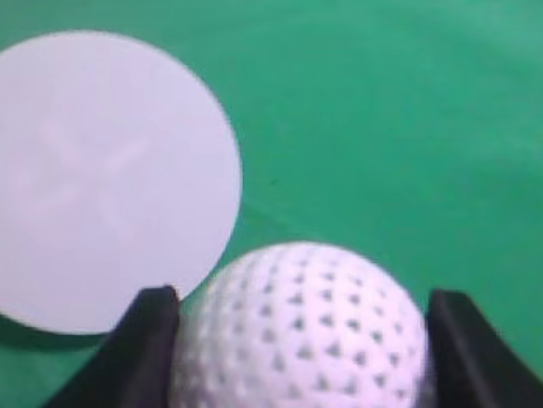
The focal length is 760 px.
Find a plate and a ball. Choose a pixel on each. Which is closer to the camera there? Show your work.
Plate: at (81, 181), depth ≈ 30.3 cm
Ball: at (304, 383), depth ≈ 9.7 cm
Comparison: 9.7 < 30.3
Answer: ball
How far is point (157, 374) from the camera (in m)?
0.096
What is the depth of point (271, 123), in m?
0.310
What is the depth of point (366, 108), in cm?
31.0
